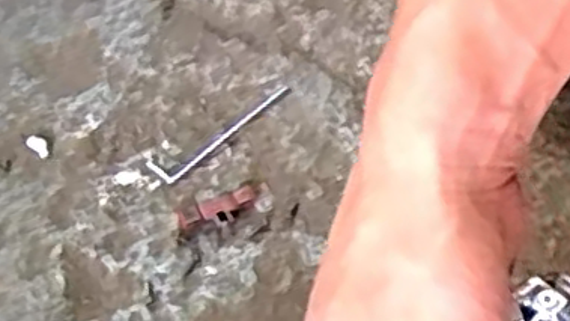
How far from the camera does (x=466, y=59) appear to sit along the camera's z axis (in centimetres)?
25.3

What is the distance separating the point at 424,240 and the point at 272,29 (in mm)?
284

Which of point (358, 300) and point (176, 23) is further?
point (176, 23)

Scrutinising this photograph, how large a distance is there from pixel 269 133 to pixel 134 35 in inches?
4.19

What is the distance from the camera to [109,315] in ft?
1.34

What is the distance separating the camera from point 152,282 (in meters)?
0.42

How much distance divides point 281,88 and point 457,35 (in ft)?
0.77

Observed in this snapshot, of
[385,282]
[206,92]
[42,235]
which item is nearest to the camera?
[385,282]

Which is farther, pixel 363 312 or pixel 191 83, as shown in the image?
pixel 191 83

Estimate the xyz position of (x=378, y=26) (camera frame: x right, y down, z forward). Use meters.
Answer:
(0.053, -0.076, 0.500)

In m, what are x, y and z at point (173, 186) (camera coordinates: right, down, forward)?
(-0.057, 0.013, 0.447)

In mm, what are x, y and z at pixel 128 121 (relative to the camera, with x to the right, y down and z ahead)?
(-84, -21, 472)

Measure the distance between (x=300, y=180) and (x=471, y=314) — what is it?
0.21 m

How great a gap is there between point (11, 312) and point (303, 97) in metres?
0.18

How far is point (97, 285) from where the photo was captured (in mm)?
419

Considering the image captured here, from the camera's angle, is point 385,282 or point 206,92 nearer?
point 385,282

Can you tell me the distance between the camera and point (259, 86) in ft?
1.58

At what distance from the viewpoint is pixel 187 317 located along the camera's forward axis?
0.41 meters

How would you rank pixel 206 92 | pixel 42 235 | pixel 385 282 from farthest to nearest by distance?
pixel 206 92 > pixel 42 235 > pixel 385 282

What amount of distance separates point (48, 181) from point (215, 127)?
0.297 feet

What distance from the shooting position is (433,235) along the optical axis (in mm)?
240

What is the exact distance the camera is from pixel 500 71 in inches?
10.14

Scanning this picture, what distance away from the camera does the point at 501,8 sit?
0.835 feet
